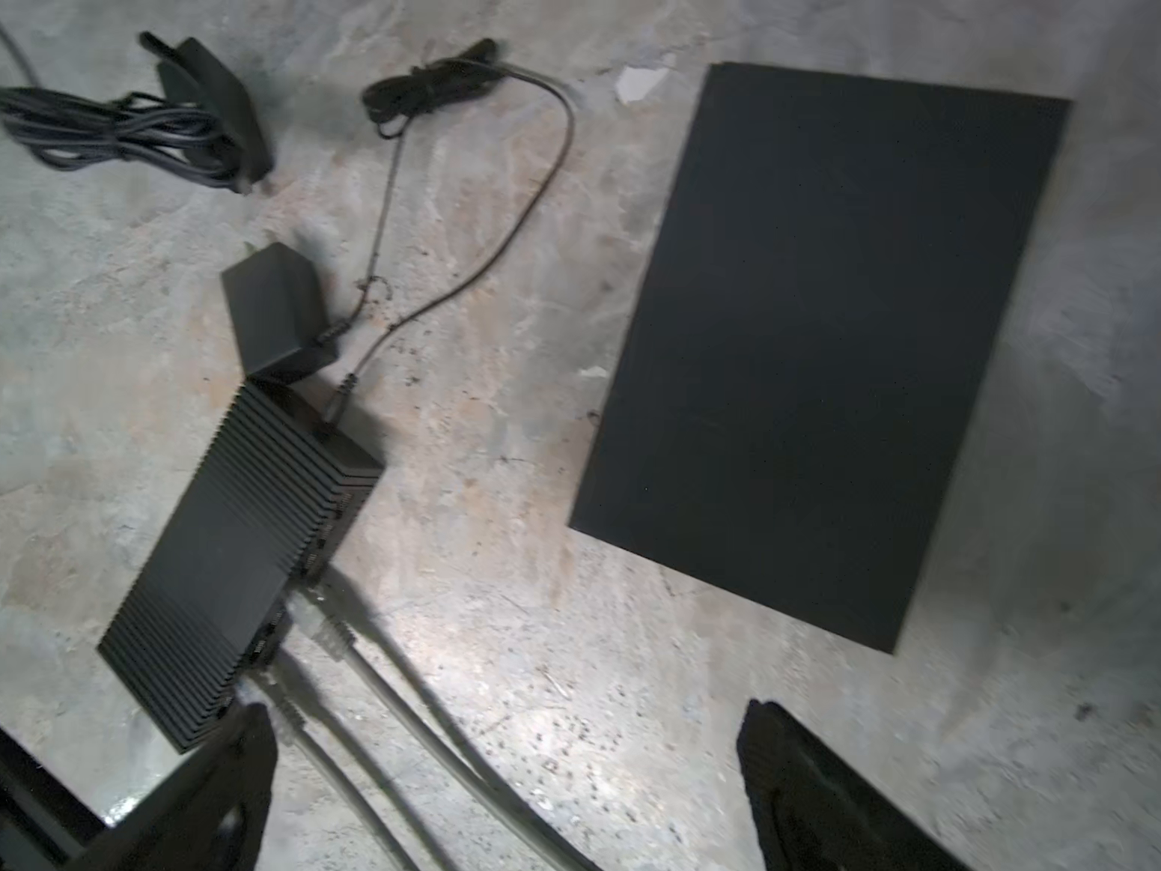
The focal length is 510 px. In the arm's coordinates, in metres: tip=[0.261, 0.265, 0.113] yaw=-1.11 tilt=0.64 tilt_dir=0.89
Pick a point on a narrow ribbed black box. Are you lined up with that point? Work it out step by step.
Narrow ribbed black box: pixel (241, 559)
Spot straight below the gripper: (582, 609)
Gap right in the image ≈ -0.140 m
Gap up in the image ≈ 0.016 m
Image right, in the arm's axes = (cos(yaw), sin(yaw)) = (cos(-1.11), sin(-1.11)) = (0.445, -0.896)
Image up, in the arm's axes = (-sin(yaw), cos(yaw)) = (0.896, 0.445)
Move = gap right × image right + gap up × image up = -0.140 × (0.445, -0.896) + 0.016 × (0.896, 0.445) = (-0.048, 0.133) m
New position = tip + move = (0.261, 0.265) + (-0.048, 0.133) = (0.213, 0.398) m
Distance to move = √((-0.048)² + 0.133²) = 0.141 m
Lined up (within 0.02 m)? 0.141 ≥ 0.02, so no
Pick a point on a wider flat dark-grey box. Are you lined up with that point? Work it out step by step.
Wider flat dark-grey box: pixel (818, 350)
Spot straight below the gripper: (582, 609)
Gap right in the image ≈ 0.078 m
Gap up in the image ≈ 0.084 m
Image right, in the arm's axes = (cos(yaw), sin(yaw)) = (cos(-1.11), sin(-1.11)) = (0.445, -0.896)
Image up, in the arm's axes = (-sin(yaw), cos(yaw)) = (0.896, 0.445)
Move = gap right × image right + gap up × image up = 0.078 × (0.445, -0.896) + 0.084 × (0.896, 0.445) = (0.110, -0.033) m
New position = tip + move = (0.261, 0.265) + (0.110, -0.033) = (0.371, 0.232) m
Distance to move = √(0.110² + (-0.033)²) = 0.115 m
Lined up (within 0.02 m)? 0.115 ≥ 0.02, so no
